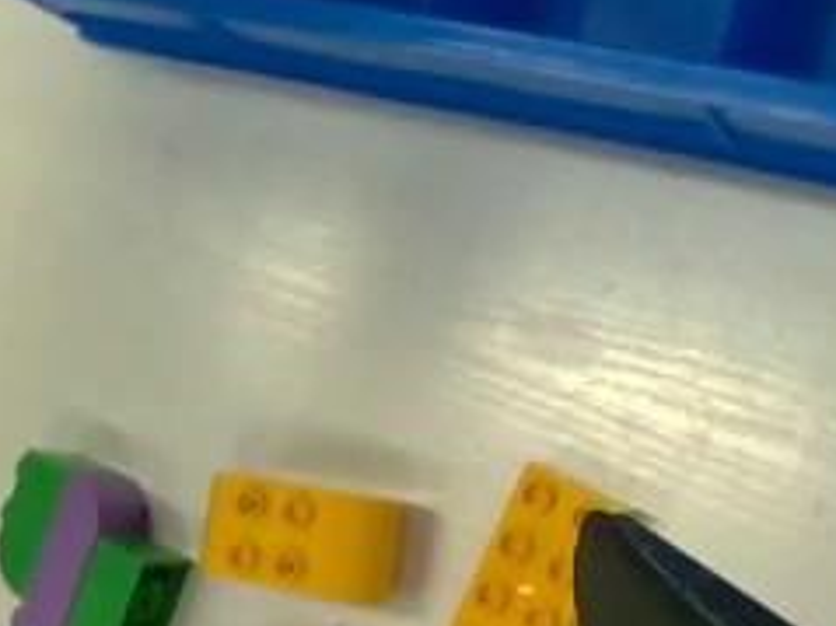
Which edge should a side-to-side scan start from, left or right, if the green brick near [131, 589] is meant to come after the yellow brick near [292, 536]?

right

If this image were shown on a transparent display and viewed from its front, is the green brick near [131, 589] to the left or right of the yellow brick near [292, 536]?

left

